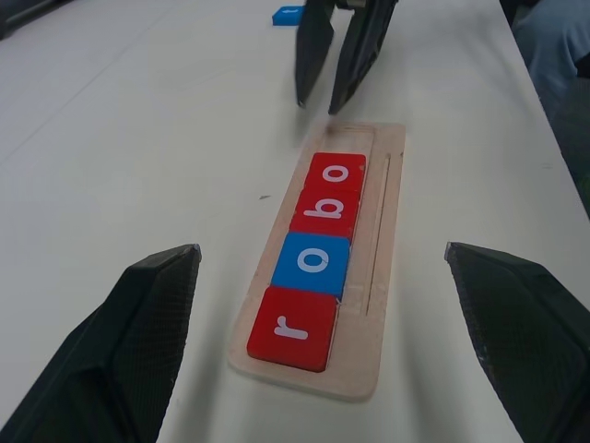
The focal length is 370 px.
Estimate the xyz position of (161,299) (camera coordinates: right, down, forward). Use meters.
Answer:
(-0.028, 0.016, 0.077)

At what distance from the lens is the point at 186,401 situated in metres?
0.14

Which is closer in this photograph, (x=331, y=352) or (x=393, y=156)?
(x=331, y=352)

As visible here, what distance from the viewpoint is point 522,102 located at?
0.24 meters

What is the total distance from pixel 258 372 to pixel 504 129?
0.657 feet

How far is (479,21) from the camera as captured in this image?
1.050 ft

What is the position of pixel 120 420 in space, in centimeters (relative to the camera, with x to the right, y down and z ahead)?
(-3.0, 3.4, 6.3)

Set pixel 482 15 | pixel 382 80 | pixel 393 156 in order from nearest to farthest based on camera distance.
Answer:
pixel 393 156
pixel 382 80
pixel 482 15

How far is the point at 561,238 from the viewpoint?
0.542ft

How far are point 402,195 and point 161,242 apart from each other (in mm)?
129

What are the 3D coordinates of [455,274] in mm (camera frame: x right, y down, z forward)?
(44, 14, 99)

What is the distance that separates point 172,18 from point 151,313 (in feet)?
1.44

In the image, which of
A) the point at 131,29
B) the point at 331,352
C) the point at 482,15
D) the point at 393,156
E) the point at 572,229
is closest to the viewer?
the point at 331,352

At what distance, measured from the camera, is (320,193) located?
0.625 feet

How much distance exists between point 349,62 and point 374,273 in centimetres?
12.1

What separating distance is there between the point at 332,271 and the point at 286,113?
0.14 m

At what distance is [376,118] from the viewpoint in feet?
0.79

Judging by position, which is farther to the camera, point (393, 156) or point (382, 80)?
point (382, 80)

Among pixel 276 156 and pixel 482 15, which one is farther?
pixel 482 15

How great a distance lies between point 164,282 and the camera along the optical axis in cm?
7.8

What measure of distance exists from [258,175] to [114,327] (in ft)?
0.52

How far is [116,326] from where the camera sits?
2.51 inches

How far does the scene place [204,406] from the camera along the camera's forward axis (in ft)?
0.44
